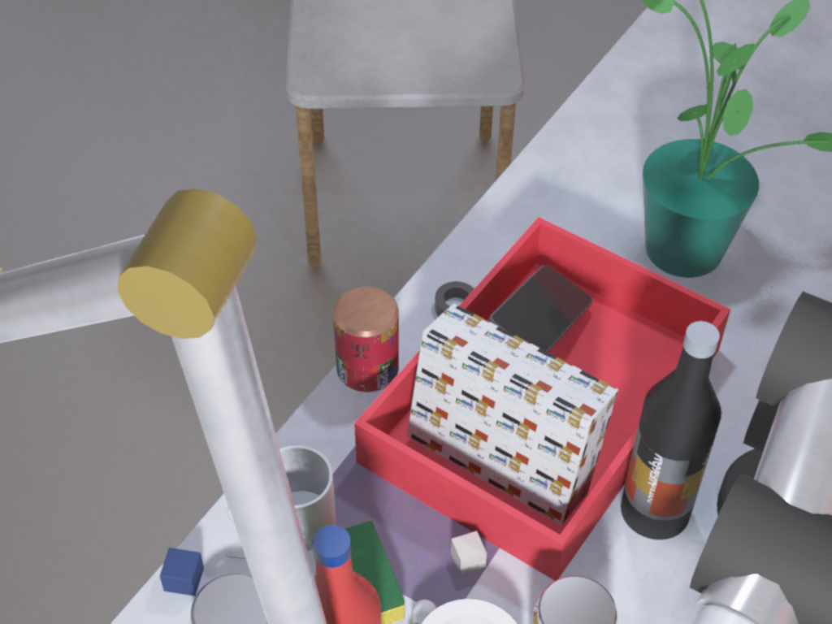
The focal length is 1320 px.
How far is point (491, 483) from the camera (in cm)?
144.2
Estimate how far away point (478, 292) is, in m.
1.54
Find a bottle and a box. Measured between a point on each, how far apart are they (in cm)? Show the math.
Bottle: at (673, 441), depth ≈ 128.0 cm
Box: at (509, 412), depth ≈ 136.8 cm
Offset across the image ≈ 15.5 cm
Depth offset = 136.8 - 128.0 = 8.8 cm
Straight-line distance = sqrt(offset across the image^2 + depth offset^2) = sqrt(15.5^2 + 8.8^2) = 17.8 cm
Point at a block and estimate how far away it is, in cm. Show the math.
Pixel: (181, 571)
Opposite edges: (178, 593), (185, 550)
Apparent size = sqrt((185 - 178)^2 + (593 - 550)^2) = 44 px
Physical size ≈ 4.5 cm
Distance from the camera = focal length * physical size / apparent size = 1320 * 4.5 / 44 = 135.0 cm
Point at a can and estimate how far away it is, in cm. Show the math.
Pixel: (366, 339)
Opposite edges: (366, 287), (366, 392)
Apparent size = 392 - 287 = 105 px
Physical size ≈ 12.5 cm
Distance from the camera = focal length * physical size / apparent size = 1320 * 12.5 / 105 = 157.1 cm
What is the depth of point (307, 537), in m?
1.38
